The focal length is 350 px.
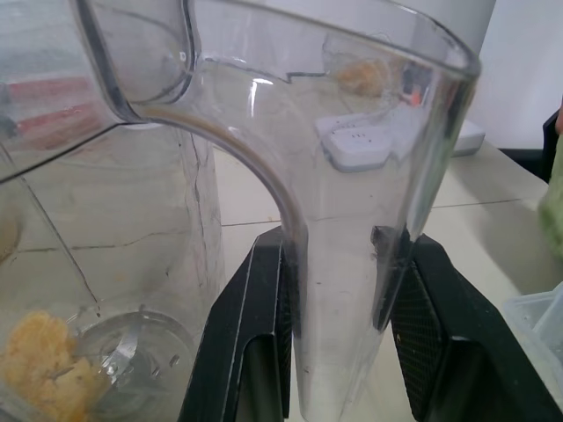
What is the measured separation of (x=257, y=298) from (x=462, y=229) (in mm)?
278

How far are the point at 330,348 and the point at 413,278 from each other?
2.7cm

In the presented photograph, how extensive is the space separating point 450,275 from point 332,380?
1.69 inches

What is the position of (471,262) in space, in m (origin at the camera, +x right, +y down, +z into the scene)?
(0.146, 0.040, 0.258)

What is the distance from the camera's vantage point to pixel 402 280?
73 millimetres

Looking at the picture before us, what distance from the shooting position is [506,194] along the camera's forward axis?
0.34 meters

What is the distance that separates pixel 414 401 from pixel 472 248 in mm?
240

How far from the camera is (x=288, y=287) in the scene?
0.07 metres

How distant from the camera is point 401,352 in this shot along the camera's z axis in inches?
2.89

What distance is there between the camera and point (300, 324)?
0.08 meters

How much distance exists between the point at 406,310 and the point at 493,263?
233 millimetres

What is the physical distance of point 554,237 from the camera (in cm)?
22.6

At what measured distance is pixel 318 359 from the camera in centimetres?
8.4

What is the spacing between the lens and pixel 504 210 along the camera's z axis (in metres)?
0.32

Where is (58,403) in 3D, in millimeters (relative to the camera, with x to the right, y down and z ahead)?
(-78, 69, 122)

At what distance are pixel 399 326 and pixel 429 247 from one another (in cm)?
1.8

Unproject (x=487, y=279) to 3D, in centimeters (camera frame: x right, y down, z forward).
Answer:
(15.1, 4.9, 24.4)

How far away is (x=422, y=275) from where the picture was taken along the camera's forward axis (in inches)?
2.63
